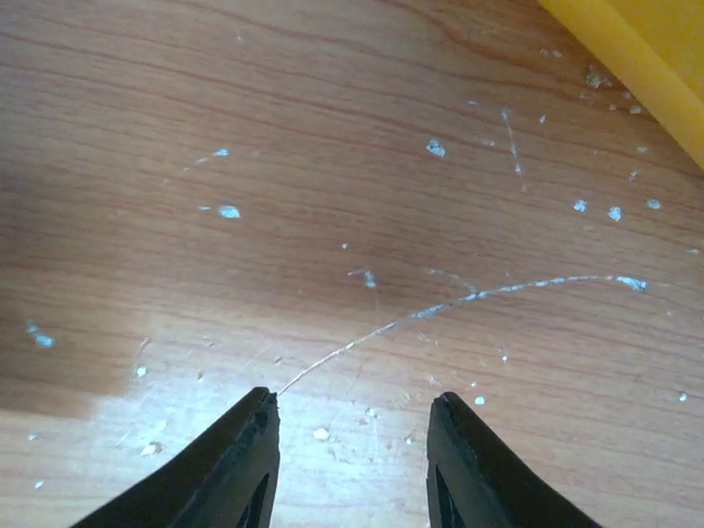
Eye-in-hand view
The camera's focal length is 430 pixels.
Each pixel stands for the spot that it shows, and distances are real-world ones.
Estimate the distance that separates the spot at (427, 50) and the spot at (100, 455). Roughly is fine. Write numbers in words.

one hundred sixty-nine millimetres

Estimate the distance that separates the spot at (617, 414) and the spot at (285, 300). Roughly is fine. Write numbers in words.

one hundred twenty-four millimetres

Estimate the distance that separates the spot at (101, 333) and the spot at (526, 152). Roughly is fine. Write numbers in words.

one hundred forty-nine millimetres

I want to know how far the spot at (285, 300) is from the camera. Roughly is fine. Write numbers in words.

one hundred forty millimetres

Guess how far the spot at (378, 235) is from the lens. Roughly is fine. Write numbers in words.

one hundred thirty-nine millimetres

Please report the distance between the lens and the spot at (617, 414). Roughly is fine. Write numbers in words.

one hundred fifty-one millimetres

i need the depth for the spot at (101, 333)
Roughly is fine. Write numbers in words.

one hundred thirty-eight millimetres

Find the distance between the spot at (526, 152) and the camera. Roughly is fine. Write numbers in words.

one hundred thirty-nine millimetres

